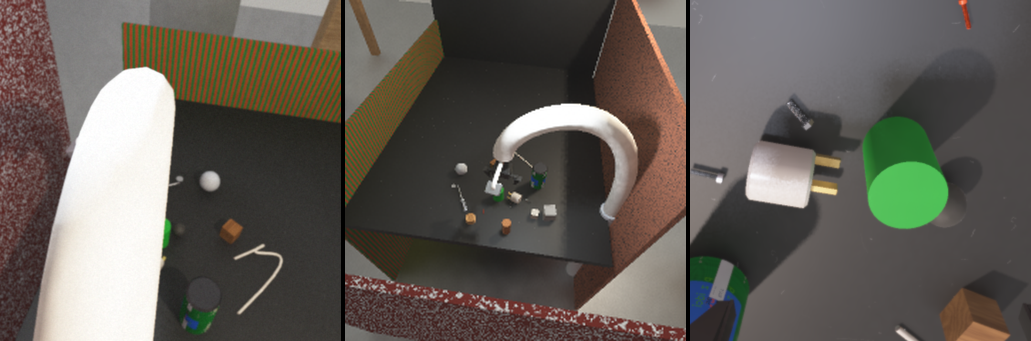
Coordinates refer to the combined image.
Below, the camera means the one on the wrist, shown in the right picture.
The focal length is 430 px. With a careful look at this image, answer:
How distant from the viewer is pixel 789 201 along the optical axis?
0.929 ft

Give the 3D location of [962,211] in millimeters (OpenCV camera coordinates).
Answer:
(72, 28, 306)

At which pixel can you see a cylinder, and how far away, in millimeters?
[903,174], 248 millimeters

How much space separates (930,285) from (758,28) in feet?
0.830

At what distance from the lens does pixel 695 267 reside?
336 mm

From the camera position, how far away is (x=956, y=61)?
0.281m

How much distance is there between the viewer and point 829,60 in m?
0.277

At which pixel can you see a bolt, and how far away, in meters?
[800,116], 0.289 meters

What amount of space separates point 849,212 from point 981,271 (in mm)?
130

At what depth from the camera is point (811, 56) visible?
10.82 inches

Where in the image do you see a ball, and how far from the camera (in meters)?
(952, 208), 0.301 meters

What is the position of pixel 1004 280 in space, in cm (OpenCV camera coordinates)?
(12.5, 9.5, 38.1)

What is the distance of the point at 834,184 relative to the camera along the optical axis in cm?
29.4

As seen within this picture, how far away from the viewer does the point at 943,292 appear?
0.386 metres

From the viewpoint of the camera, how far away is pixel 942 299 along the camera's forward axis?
39.0 centimetres

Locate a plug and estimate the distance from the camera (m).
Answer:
(787, 174), 0.275 m
